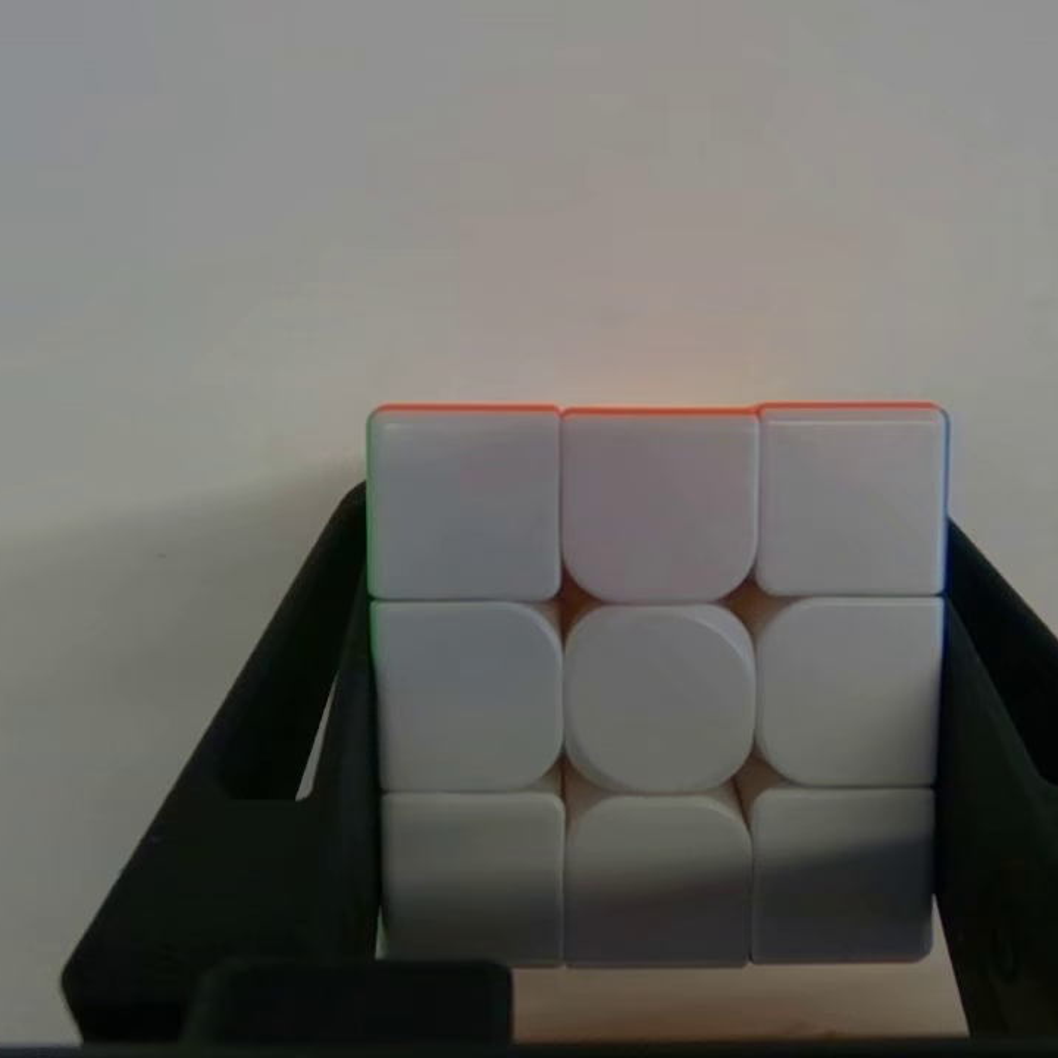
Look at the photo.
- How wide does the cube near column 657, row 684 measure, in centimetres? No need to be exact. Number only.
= 2
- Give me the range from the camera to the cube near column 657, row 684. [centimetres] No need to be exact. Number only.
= 10
